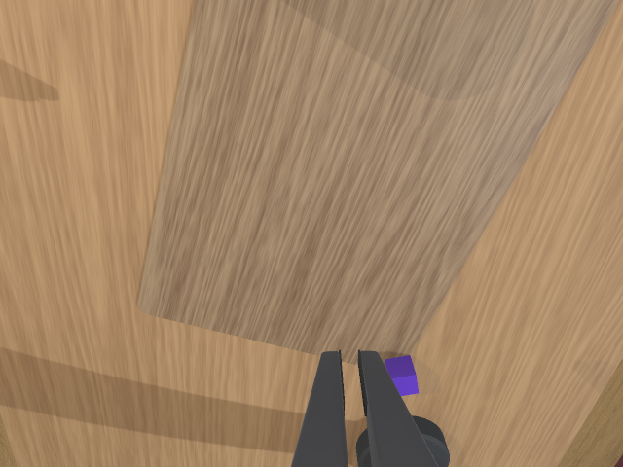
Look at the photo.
Which of point (150, 183) and the cube at (403, 375) is at the front, depth-wise?
A: the cube at (403, 375) B: point (150, 183)
B: point (150, 183)
how far apart point (419, 324) and the cube at (403, 375)
A: 133 millimeters B: 44 millimeters C: 64 millimeters D: 92 millimeters
B: 44 millimeters
Is point (393, 257) at less than 200 millimeters from the camera?
A: No B: Yes
A: No
which of point (483, 86) and point (419, 324) does the camera see from farther away
A: point (419, 324) B: point (483, 86)
A: point (419, 324)
How far off is point (87, 320) from whoever took this picture?
A: 176 millimeters B: 735 millimeters C: 360 millimeters
C: 360 millimeters
what depth is point (488, 114) at
A: 440 millimeters B: 284 millimeters
B: 284 millimeters
